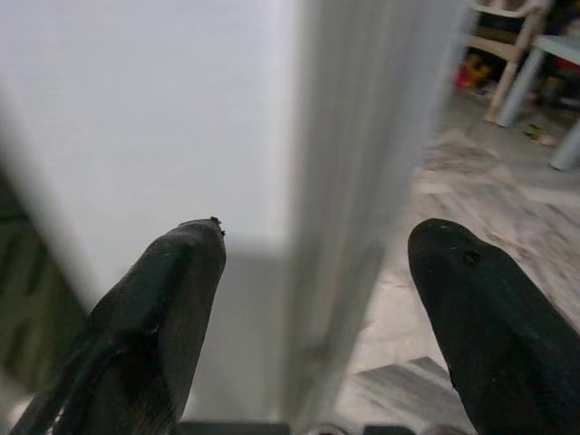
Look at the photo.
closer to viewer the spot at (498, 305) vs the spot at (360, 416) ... The spot at (498, 305).
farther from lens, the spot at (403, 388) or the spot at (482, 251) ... The spot at (403, 388).
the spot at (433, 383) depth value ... 33.3 inches.
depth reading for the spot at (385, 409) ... 31.8 inches.
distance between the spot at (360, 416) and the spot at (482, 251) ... 33.2 inches.
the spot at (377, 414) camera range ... 31.5 inches.
